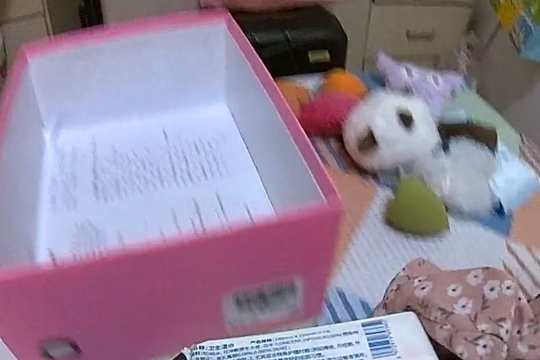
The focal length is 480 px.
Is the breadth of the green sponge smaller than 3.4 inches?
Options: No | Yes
Yes
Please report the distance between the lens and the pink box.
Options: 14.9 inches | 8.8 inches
14.9 inches
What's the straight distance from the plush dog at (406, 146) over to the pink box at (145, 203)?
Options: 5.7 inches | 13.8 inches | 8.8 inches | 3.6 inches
8.8 inches
